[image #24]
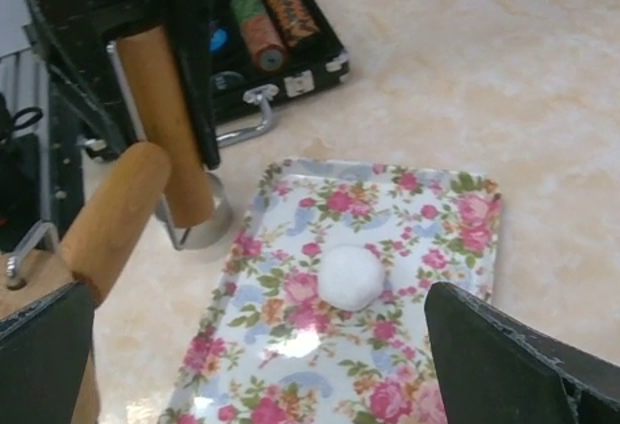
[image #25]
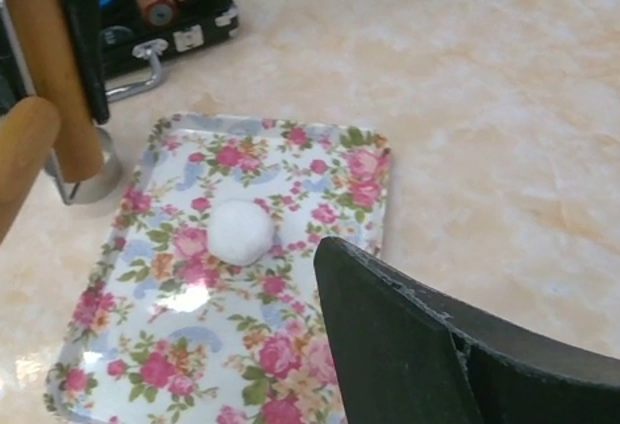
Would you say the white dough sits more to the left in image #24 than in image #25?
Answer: No.
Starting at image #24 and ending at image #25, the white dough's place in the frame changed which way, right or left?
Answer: Left.
